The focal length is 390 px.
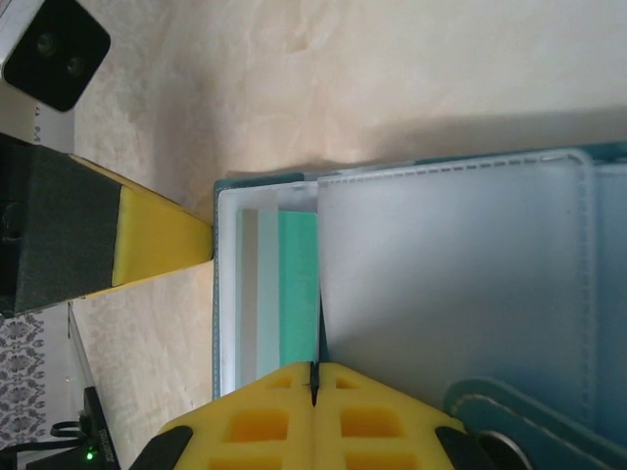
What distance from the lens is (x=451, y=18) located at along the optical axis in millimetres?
78

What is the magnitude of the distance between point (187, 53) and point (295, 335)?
0.504 feet

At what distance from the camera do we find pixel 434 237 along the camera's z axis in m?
0.07

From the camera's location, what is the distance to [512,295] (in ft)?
0.21

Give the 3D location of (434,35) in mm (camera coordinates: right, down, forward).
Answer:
(26, -43, 82)

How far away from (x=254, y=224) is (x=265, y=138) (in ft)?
0.10

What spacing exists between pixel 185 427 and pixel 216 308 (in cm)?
9.4

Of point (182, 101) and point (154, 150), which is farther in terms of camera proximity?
point (154, 150)

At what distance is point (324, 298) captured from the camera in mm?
100

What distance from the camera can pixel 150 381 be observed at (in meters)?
0.26

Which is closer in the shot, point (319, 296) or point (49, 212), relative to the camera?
point (319, 296)

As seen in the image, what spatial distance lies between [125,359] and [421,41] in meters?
0.33

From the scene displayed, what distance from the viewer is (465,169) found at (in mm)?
70

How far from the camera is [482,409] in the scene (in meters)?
0.06

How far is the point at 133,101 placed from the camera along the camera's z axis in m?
0.27

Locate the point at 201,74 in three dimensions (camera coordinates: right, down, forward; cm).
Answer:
(-5.2, -7.6, 17.6)

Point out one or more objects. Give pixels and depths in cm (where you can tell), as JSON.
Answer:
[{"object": "clear sleeve", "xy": [441, 274]}, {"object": "teal card", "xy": [297, 284], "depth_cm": 11.1}]

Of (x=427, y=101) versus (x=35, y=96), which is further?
(x=35, y=96)
